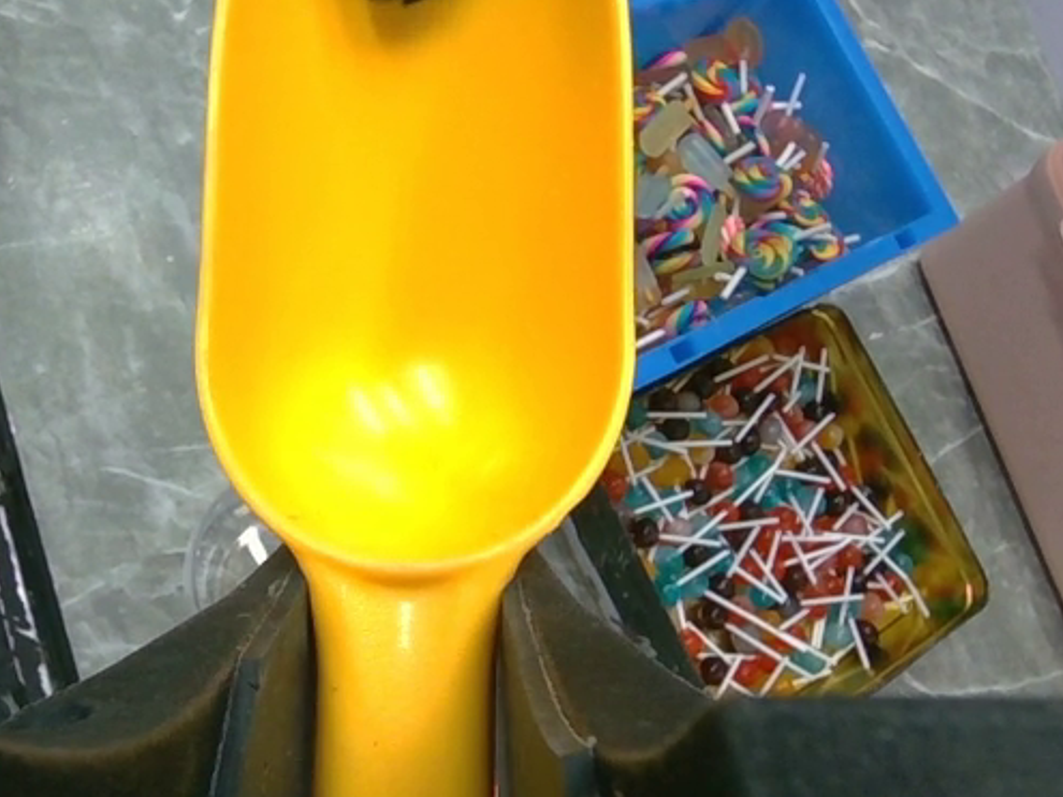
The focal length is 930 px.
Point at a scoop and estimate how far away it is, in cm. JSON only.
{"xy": [415, 278], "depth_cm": 14.6}
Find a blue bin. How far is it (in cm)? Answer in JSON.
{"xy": [890, 205], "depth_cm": 43.7}
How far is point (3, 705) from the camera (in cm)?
35.3
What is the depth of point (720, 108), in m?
0.442
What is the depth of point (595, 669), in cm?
8.8
